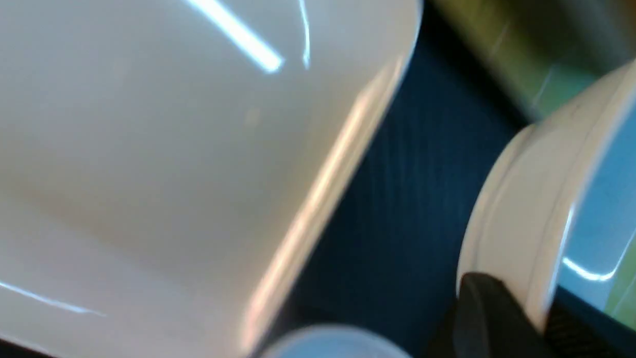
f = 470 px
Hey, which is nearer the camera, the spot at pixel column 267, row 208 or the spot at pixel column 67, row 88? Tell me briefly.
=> The nearer one is the spot at pixel column 67, row 88.
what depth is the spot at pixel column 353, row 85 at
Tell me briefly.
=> Depth: 0.234 metres.
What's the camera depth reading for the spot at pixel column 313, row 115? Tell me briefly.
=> I'd say 0.230 metres.
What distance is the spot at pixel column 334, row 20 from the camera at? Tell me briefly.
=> Its depth is about 0.222 metres.
